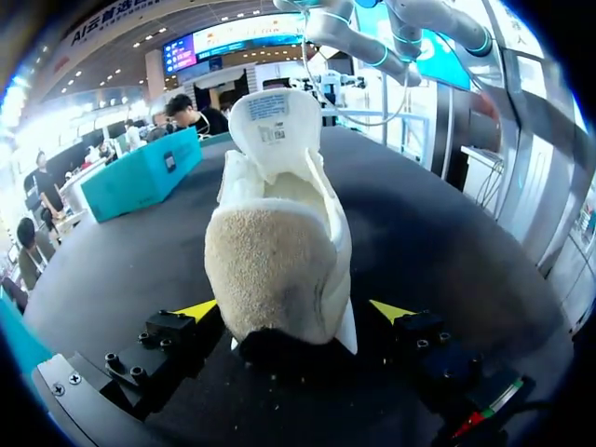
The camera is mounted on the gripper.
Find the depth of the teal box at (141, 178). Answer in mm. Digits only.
338
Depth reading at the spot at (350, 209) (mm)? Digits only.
279
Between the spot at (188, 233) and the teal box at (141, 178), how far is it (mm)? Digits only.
237
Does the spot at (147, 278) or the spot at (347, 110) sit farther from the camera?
spot at (347, 110)
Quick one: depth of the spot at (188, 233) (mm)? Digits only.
270
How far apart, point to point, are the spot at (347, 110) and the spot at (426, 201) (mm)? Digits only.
2013
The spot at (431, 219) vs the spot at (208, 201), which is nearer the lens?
spot at (431, 219)
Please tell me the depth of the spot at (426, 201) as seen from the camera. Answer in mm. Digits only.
277
